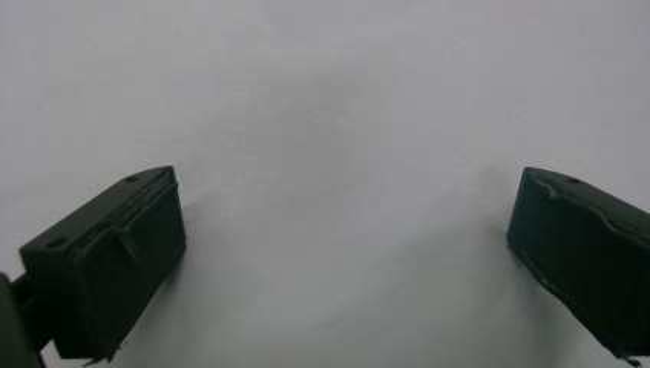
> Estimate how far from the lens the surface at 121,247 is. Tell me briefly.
6.6 cm, roughly.
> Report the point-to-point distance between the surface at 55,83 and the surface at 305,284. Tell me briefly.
It's about 12.8 cm.
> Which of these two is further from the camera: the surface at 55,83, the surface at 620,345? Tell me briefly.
The surface at 55,83 is the more distant one.
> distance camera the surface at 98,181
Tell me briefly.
Around 11.8 cm.
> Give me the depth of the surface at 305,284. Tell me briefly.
That's 10.2 cm.
